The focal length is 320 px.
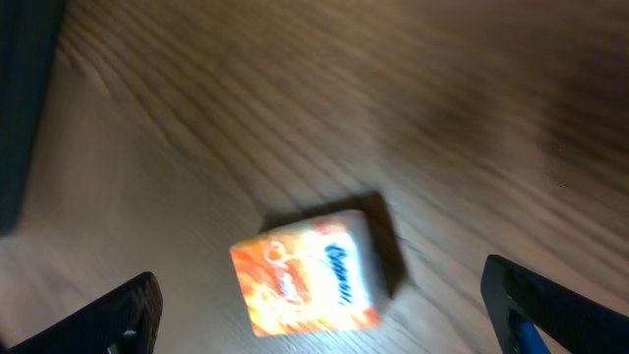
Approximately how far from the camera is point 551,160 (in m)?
0.129

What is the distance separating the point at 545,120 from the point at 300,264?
0.403 feet

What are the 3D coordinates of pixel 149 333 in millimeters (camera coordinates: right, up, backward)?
(-45, -44, -89)

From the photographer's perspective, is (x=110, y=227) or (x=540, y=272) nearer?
(x=540, y=272)

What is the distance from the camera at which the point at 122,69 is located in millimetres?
244

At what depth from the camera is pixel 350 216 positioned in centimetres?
15.4

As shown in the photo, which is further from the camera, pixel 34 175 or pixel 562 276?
pixel 34 175

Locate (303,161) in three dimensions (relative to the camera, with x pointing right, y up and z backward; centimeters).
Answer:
(-0.5, 0.8, -18.1)

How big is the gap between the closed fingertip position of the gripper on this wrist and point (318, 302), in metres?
0.063

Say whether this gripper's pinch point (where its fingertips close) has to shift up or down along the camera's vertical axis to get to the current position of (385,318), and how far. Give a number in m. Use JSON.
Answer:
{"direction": "down", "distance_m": 0.040}

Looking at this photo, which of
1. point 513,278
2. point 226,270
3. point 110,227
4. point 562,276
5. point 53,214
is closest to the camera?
point 513,278

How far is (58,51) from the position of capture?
280 mm

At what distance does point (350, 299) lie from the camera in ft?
0.477

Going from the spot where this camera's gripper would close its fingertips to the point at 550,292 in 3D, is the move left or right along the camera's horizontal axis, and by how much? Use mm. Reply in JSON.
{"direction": "right", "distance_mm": 53}

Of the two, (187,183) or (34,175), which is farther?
(34,175)

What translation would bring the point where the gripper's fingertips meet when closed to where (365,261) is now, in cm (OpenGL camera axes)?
(2.5, -0.5, -5.3)

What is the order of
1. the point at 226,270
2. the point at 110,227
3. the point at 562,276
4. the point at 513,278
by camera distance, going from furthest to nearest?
the point at 110,227
the point at 226,270
the point at 562,276
the point at 513,278

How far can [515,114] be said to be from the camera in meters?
0.133

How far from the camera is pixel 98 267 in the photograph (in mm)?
286

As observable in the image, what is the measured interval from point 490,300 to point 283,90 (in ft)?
0.462

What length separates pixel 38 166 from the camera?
31.6 cm

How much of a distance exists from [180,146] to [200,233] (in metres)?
0.063

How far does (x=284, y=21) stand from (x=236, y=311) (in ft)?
0.609

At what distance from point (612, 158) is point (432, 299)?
0.308ft

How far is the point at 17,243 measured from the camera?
35.5cm

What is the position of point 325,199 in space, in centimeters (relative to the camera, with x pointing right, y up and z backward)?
(0.8, -1.3, -17.7)

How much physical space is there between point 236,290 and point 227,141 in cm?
10.0
